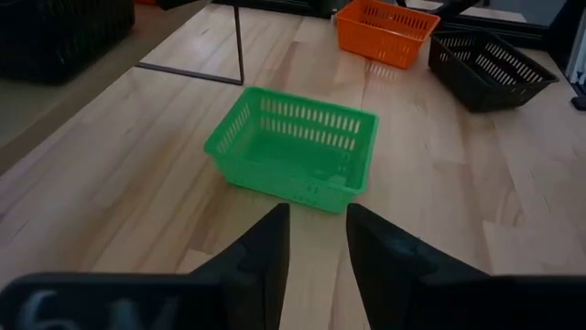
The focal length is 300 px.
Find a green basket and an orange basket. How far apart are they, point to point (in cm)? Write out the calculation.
Green basket: pixel (289, 145), depth ≈ 37.3 cm
Orange basket: pixel (396, 41), depth ≈ 47.5 cm
Offset in the image plane ≈ 24.4 cm
Depth offset = 47.5 - 37.3 = 10.2 cm
Straight-line distance = sqrt(offset in the image plane^2 + depth offset^2) = sqrt(24.4^2 + 10.2^2) = 26.4 cm
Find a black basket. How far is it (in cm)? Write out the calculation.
Location: (501, 65)
Opposite edges: (431, 38), (526, 102)
Size in pixels = sqrt((526 - 431)^2 + (102 - 38)^2) = 115 px
Actual size ≈ 16.9 cm
Depth = focal length * actual size / size in pixels = 300 * 16.9 / 115 = 44.1 cm
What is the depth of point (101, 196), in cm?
30.9
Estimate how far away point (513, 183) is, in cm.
34.7
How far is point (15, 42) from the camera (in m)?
0.160
